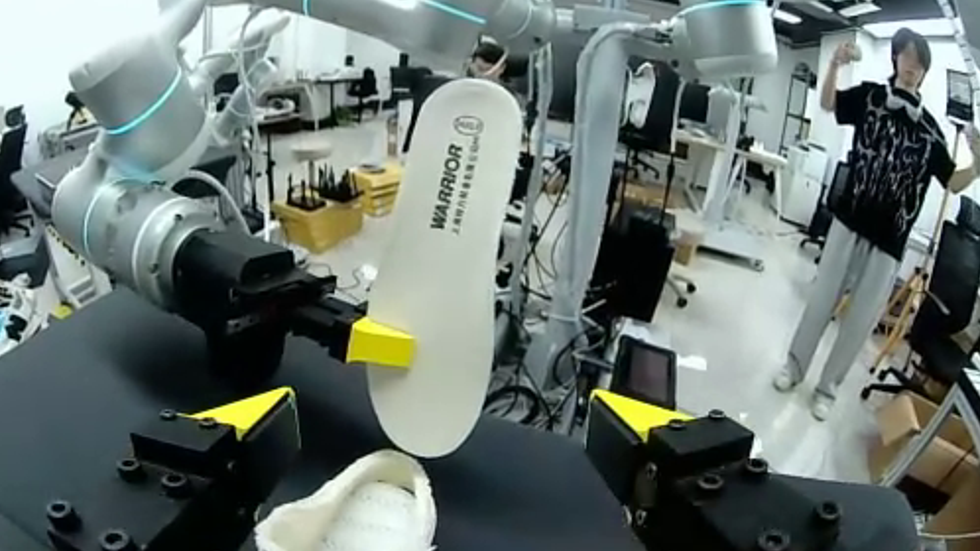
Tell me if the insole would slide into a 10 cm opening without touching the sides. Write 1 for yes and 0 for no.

1

